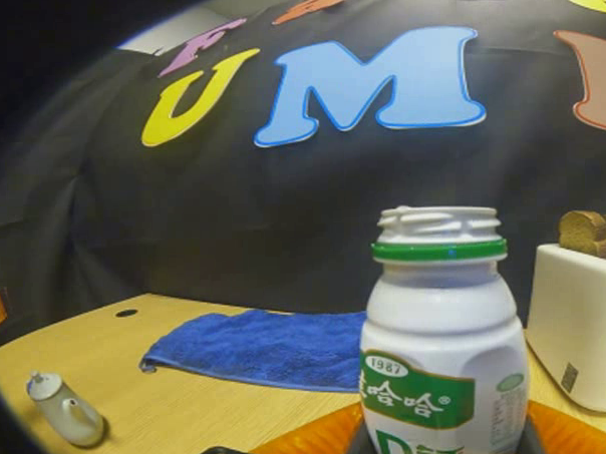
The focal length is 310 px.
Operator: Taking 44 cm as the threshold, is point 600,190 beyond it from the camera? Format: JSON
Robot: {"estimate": false}
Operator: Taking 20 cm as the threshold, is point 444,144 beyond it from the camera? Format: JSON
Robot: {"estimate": true}
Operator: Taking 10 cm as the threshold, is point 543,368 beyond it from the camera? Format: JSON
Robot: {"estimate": true}
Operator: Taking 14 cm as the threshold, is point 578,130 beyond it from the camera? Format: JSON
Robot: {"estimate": true}
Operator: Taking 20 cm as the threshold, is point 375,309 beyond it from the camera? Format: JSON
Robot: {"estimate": false}
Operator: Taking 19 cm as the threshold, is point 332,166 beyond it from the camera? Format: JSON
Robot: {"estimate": true}
